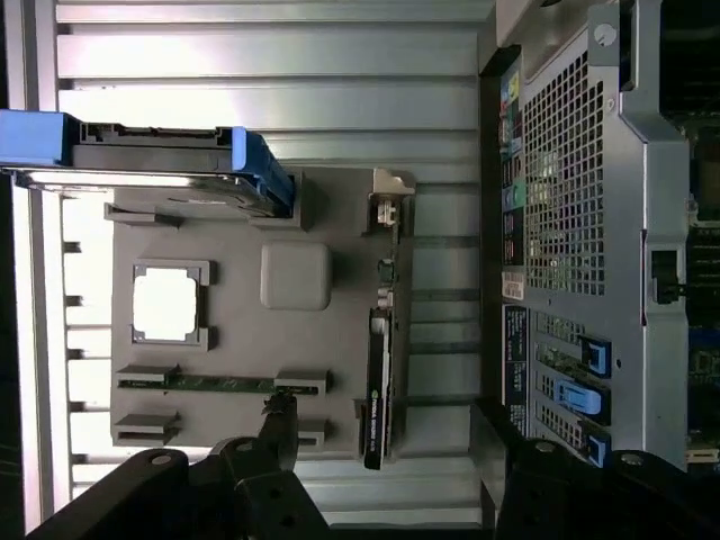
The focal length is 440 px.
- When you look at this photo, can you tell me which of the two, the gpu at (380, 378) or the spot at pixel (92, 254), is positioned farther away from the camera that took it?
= spot at pixel (92, 254)
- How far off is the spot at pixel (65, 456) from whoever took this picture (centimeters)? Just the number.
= 33.3
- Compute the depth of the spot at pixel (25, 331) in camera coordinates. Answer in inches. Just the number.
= 12.9
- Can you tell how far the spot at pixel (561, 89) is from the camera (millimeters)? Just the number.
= 222
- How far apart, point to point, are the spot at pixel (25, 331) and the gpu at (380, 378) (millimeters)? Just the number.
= 274
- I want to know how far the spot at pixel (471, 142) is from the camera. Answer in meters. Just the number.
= 0.327
